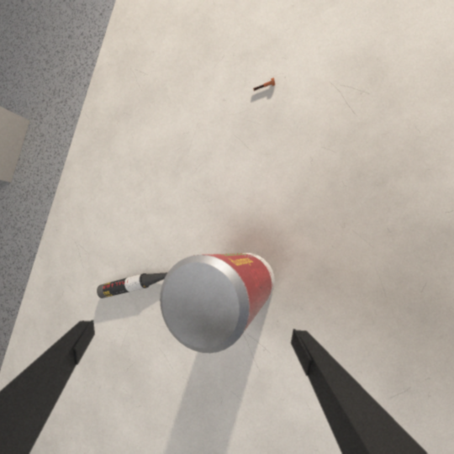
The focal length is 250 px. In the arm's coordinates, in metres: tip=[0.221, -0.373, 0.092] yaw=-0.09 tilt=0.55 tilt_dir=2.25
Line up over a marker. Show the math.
Marker: pixel (129, 284)
Spot straight below the gripper: (205, 321)
Offset right in the picture ≈ -0.142 m
Offset up in the picture ≈ -0.008 m (measured in the arm's xy plane; from this camera angle, the point appears above the landing spot)
Picture right, in the arm's axes = (cos(yaw), sin(yaw)) = (cos(-0.09), sin(-0.09)) = (0.996, -0.090)
Picture up, in the arm's axes = (-sin(yaw), cos(yaw)) = (0.090, 0.996)
Move = offset right * picture right + offset up * picture up = -0.142 * (0.996, -0.090) + (-0.008) * (0.090, 0.996) = (-0.142, 0.005) m
Target = tip + move = (0.221, -0.373) + (-0.142, 0.005) = (0.079, -0.368) m
Length of the move = sqrt((-0.142)^2 + 0.005^2) = 0.142 m
Lined up already (within 0.02 m)? 0.142 >= 0.02, so no
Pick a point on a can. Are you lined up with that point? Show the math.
Can: pixel (214, 298)
Spot straight below the gripper: (205, 321)
Offset right in the picture ≈ 0.004 m
Offset up in the picture ≈ 0.012 m
Picture right, in the arm's axes = (cos(yaw), sin(yaw)) = (cos(-0.09), sin(-0.09)) = (0.996, -0.090)
Picture up, in the arm's axes = (-sin(yaw), cos(yaw)) = (0.090, 0.996)
Move = offset right * picture right + offset up * picture up = 0.004 * (0.996, -0.090) + 0.012 * (0.090, 0.996) = (0.005, 0.012) m
Target = tip + move = (0.221, -0.373) + (0.005, 0.012) = (0.226, -0.361) m
Length of the move = sqrt(0.005^2 + 0.012^2) = 0.013 m
Lined up (within 0.02 m)? 0.013 < 0.02, so yes
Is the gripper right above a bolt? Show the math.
Bolt: pixel (266, 84)
Spot straight below the gripper: (205, 321)
Offset right in the picture ≈ 0.012 m
Offset up in the picture ≈ 0.212 m
Picture right, in the arm's axes = (cos(yaw), sin(yaw)) = (cos(-0.09), sin(-0.09)) = (0.996, -0.090)
Picture up, in the arm's axes = (-sin(yaw), cos(yaw)) = (0.090, 0.996)
Move = offset right * picture right + offset up * picture up = 0.012 * (0.996, -0.090) + 0.212 * (0.090, 0.996) = (0.031, 0.210) m
Target = tip + move = (0.221, -0.373) + (0.031, 0.210) = (0.252, -0.163) m
Length of the move = sqrt(0.031^2 + 0.210^2) = 0.212 m
Lined up (within 0.02 m)? 0.212 >= 0.02, so no
